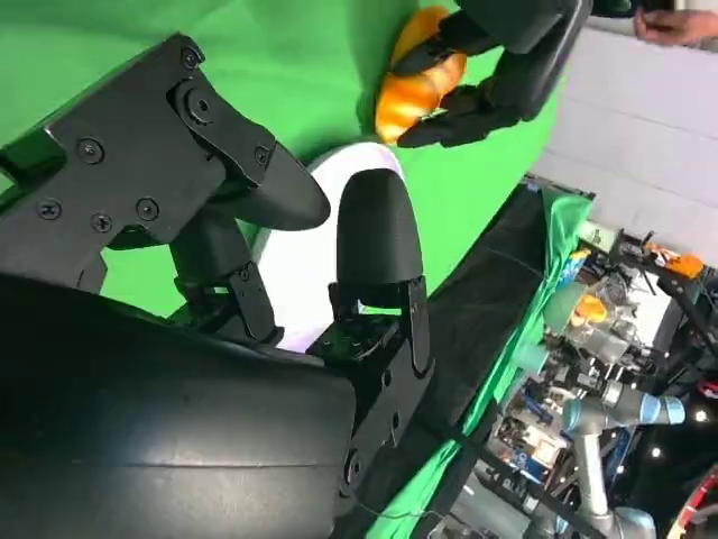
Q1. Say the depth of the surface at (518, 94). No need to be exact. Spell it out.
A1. Eleven inches.

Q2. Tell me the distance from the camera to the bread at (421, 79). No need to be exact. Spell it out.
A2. Thirteen inches.

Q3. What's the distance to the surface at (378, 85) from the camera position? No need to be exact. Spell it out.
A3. Fourteen inches.

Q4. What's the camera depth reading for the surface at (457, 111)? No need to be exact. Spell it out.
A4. Thirteen inches.

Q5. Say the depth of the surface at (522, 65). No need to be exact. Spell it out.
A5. Ten inches.

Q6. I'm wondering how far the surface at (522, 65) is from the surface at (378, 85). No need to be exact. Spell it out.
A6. Five inches.

